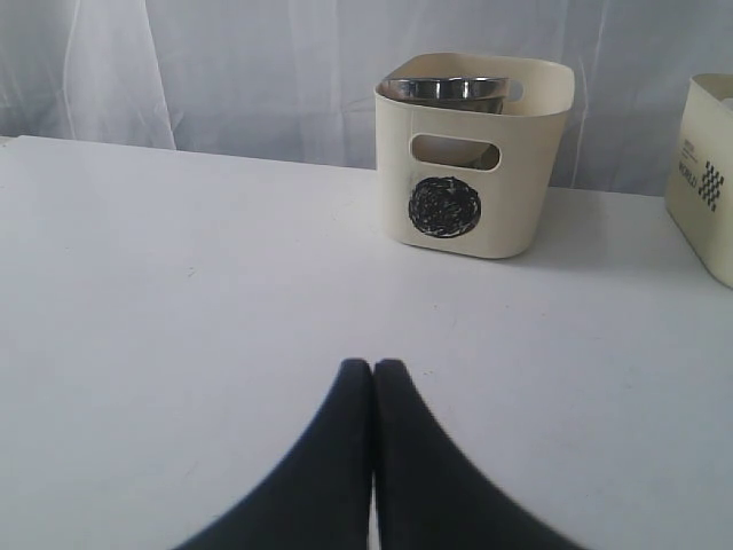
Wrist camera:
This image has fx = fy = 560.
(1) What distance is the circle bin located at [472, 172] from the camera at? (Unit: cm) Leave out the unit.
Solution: 55.0
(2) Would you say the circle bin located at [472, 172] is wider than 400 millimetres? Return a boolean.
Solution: False
